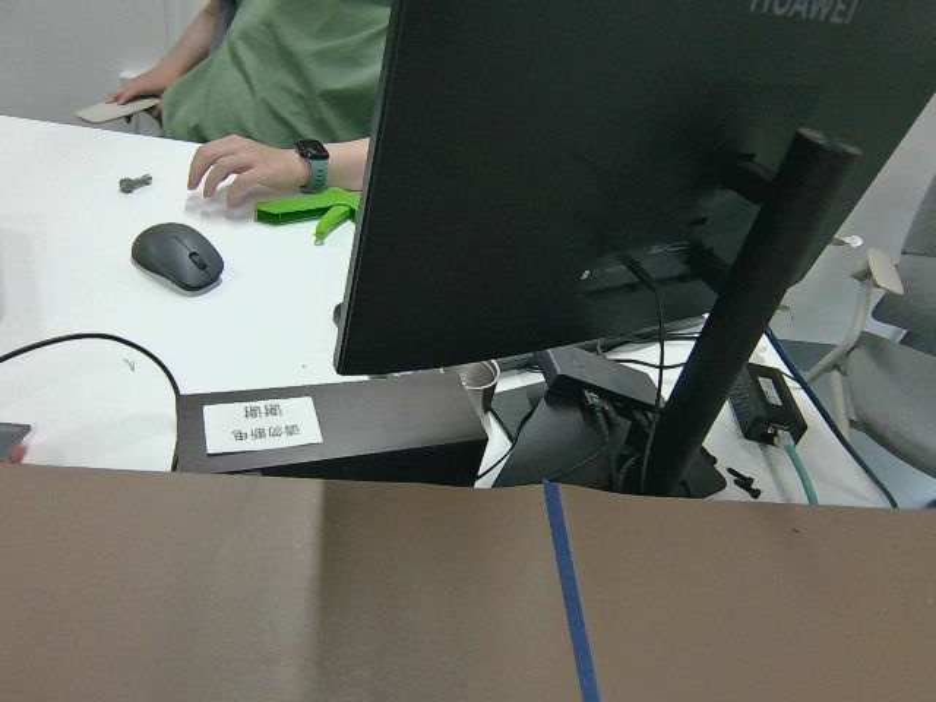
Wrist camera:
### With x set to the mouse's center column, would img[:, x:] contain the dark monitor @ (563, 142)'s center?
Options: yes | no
yes

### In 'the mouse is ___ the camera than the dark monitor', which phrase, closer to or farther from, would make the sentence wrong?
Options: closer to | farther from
closer to

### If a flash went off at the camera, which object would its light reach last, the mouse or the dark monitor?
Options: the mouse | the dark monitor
the mouse

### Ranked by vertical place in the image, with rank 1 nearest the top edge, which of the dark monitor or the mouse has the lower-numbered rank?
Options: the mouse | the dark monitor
the dark monitor

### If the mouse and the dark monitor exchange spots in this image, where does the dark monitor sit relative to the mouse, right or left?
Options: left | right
left

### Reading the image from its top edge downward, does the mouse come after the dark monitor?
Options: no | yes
yes

